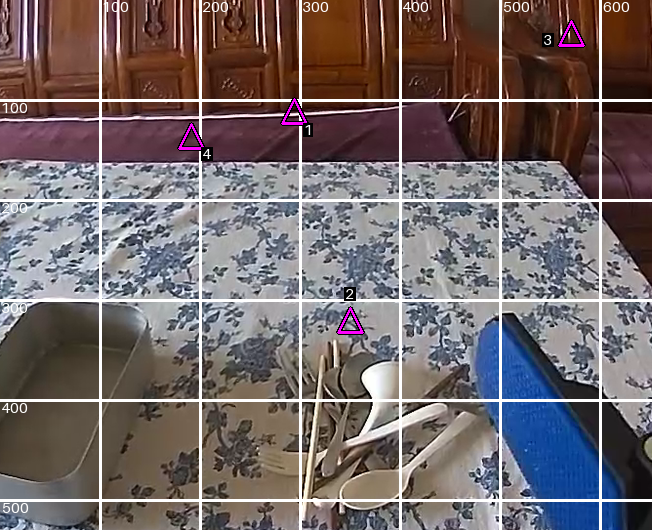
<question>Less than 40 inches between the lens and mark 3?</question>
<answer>No.</answer>
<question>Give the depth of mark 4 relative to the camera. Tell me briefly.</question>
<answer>The distance from the camera to mark 4 is 53.3 inches.</answer>
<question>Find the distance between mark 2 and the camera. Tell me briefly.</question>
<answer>The camera sees mark 2 at a depth of 23.4 inches.</answer>
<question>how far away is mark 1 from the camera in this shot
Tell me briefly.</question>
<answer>Looking through the camera, mark 1 is about 59.9 inches away.</answer>
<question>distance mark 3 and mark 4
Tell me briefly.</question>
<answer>The segment joining mark 3 and mark 4 has a length of 40.2 inches.</answer>
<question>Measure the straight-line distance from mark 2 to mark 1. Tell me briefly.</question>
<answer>Mark 2 and mark 1 sit about 40.8 inches from each other.</answer>
